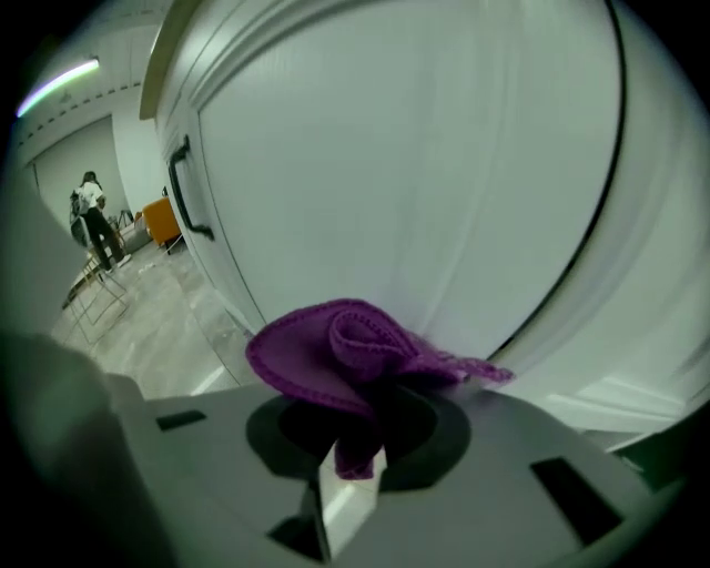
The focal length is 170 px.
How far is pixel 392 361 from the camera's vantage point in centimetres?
8.7

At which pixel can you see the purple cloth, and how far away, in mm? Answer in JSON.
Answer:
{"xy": [332, 354], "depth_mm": 83}

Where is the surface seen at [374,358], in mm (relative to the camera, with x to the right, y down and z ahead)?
(9, 42, 86)

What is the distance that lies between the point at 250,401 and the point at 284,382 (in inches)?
0.74

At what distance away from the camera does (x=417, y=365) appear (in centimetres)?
8.5

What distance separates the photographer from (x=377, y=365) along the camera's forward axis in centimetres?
8.8

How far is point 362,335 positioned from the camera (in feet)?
0.28

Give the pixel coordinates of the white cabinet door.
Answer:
[422,166]

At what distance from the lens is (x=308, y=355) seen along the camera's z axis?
0.08m

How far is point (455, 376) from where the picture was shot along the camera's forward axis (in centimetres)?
8.0

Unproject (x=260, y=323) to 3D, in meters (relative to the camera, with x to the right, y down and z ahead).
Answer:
(-0.149, 0.062, 0.227)

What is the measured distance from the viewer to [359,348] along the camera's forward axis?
0.274 ft

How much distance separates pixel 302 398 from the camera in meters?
0.06
